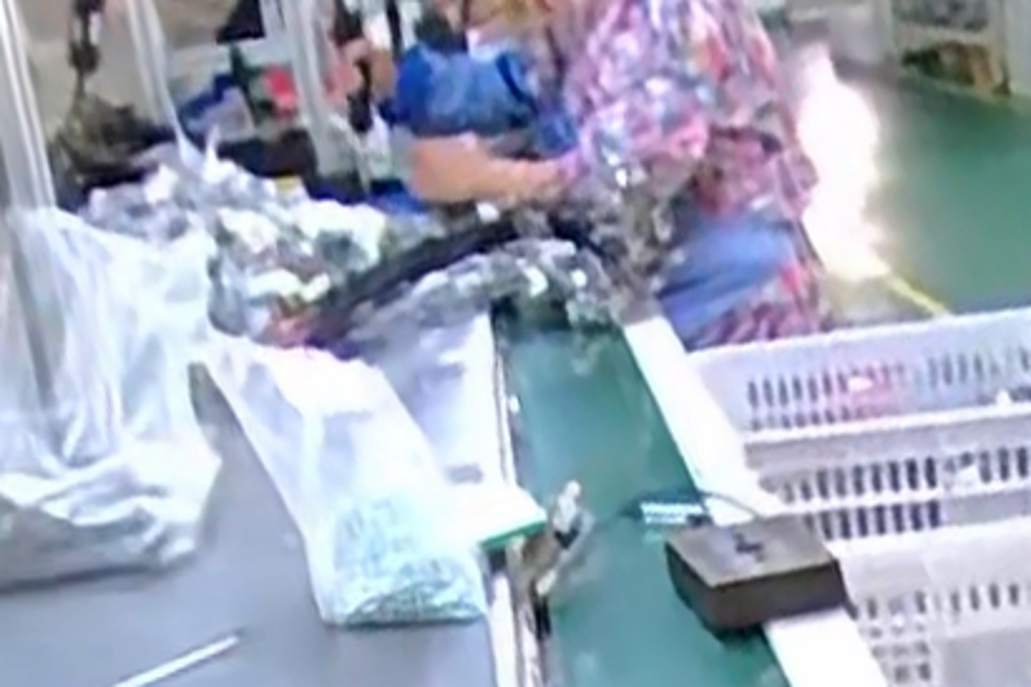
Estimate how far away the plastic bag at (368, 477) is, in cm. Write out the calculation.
Edges: (213, 332), (481, 616)
Real size ≈ 18.3 cm
Size in pixels = sqrt((481 - 213)^2 + (616 - 332)^2) = 390 px
Focal length ≈ 1730 px
Distance = focal length * real size / size in pixels = 1730 * 18.3 / 390 = 81.2 cm
